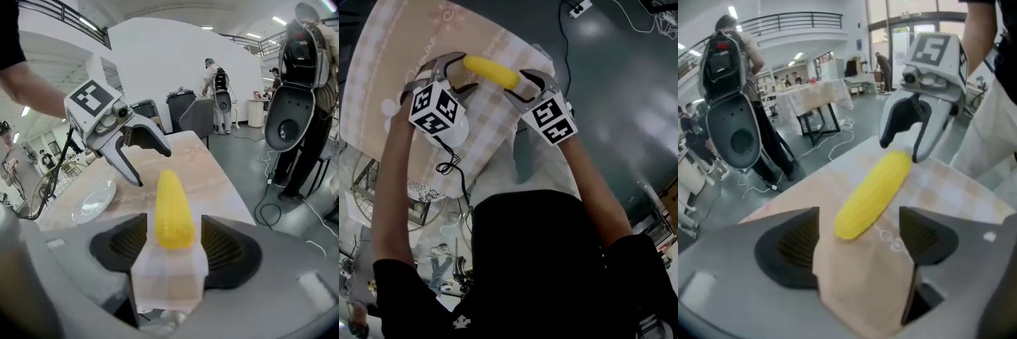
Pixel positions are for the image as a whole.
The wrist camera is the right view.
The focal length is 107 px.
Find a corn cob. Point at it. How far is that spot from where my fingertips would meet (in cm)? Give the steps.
Where the fingertips would meet: at (865, 204), depth: about 11.0 cm
Corn cob: at (874, 192), depth: about 13.6 cm
Ahead = object depth - fingertip depth = 13.6 - 11.0 = 2.6 cm
Right of the fingertips: about 1.4 cm
Down from the fingertips: about -0.5 cm
Total distance = sqrt(ahead^2 + right^2 + down^2) = sqrt(2.6^2 + 1.4^2 + (-0.5)^2) = 3.0 cm
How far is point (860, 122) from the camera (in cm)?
182.7
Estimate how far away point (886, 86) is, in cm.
322.3
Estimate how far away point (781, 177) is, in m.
1.048
